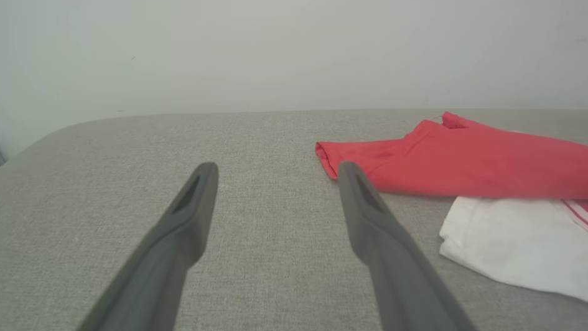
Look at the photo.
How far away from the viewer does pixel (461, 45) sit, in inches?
22.1 in

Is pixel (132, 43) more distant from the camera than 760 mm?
No

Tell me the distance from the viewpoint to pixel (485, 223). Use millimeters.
244 mm

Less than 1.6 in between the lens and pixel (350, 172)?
No

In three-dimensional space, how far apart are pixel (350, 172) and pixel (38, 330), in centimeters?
22.9 cm

